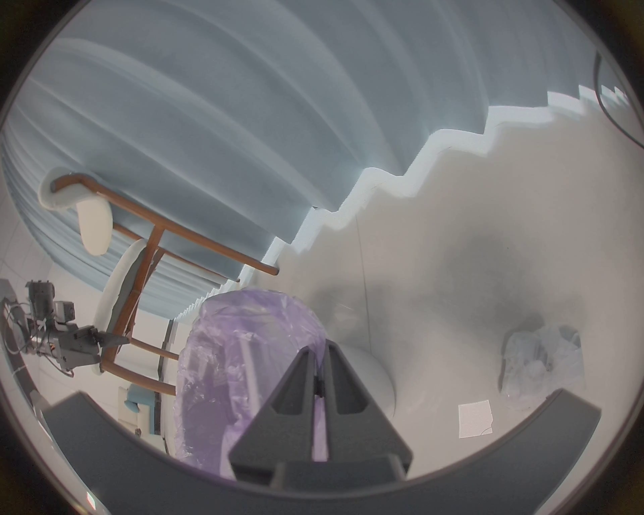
Find how much deeper pixel (240, 143) is than pixel (406, 370) in this image. about 0.137 m
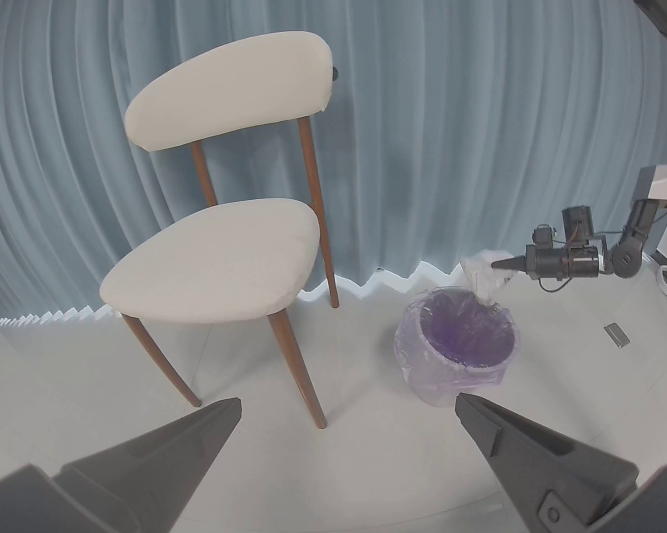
Find how much deeper pixel (539, 310) is than pixel (223, 308) in this image. about 0.441 m
